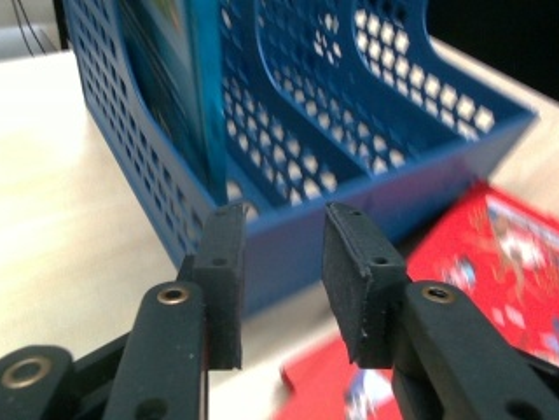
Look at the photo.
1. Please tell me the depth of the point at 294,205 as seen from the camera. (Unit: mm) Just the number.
169
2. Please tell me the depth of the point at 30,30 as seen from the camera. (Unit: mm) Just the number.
1293
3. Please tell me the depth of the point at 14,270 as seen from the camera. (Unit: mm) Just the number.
213
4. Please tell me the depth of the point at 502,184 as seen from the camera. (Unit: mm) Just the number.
370
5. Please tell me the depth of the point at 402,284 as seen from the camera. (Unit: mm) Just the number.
77
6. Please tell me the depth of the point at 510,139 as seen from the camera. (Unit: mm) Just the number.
277
